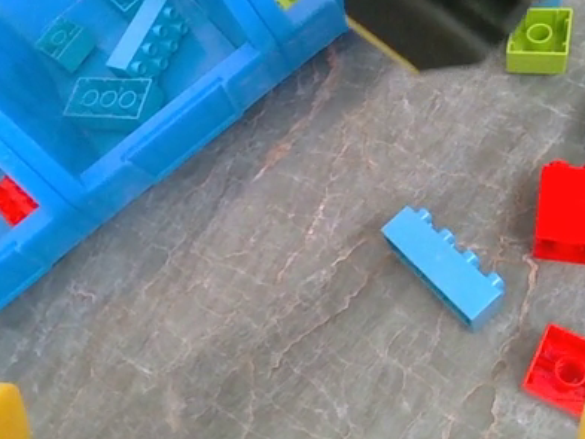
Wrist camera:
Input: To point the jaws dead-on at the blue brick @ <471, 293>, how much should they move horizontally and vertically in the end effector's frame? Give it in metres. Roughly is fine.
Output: Right: 0.08 metres, down: 0.09 metres.
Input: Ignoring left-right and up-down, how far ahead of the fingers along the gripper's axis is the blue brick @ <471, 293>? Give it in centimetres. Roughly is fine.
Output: 16 centimetres.
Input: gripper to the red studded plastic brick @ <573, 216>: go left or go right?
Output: Right.
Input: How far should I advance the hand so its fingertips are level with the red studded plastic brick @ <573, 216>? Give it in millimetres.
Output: 174 millimetres.
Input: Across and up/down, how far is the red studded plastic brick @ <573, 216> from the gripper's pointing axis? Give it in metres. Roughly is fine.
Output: Right: 0.13 metres, down: 0.06 metres.
